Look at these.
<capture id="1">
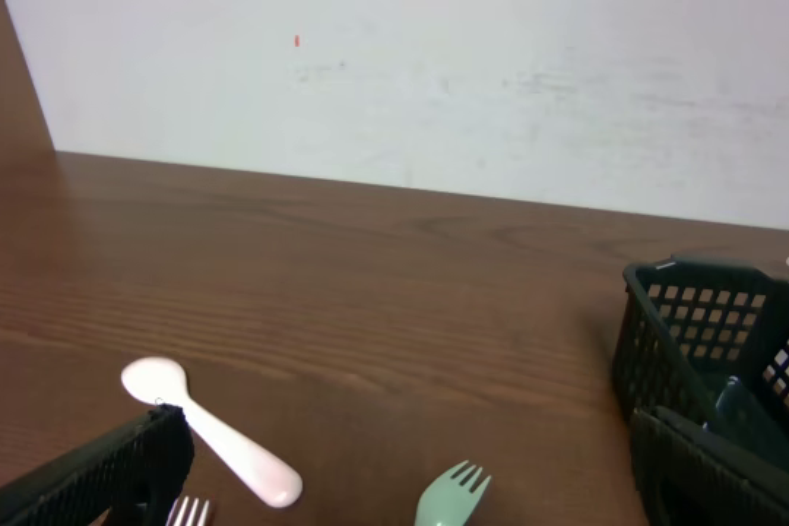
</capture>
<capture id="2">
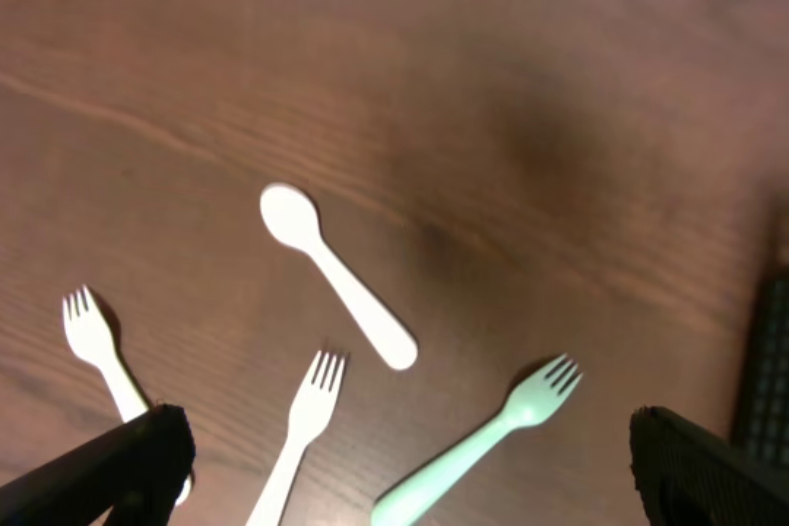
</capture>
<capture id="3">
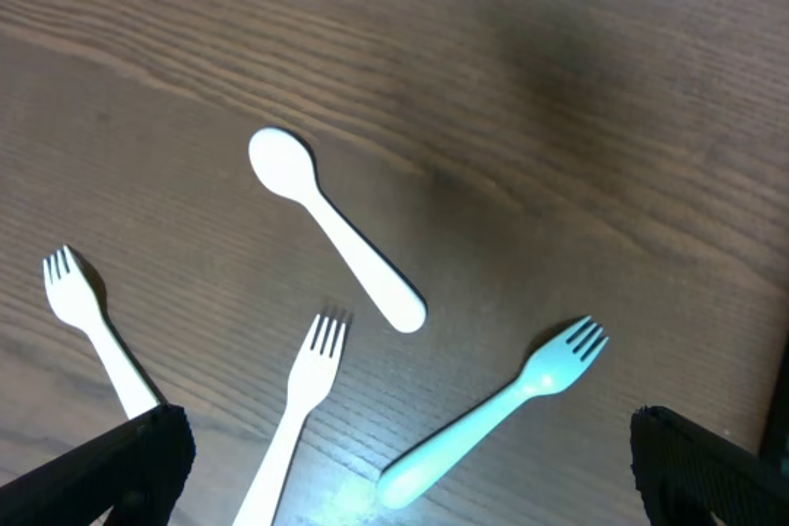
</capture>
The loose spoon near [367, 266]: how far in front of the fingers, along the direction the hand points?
around 0.186 m
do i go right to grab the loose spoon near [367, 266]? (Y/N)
N
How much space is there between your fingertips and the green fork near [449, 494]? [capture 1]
around 0.180 m
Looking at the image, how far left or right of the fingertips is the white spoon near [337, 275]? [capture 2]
left by 0.046 m
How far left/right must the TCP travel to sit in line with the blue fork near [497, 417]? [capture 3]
right by 0.053 m
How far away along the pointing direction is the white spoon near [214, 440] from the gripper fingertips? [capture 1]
around 0.133 m
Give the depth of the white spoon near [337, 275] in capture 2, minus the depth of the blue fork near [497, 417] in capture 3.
0.054 m
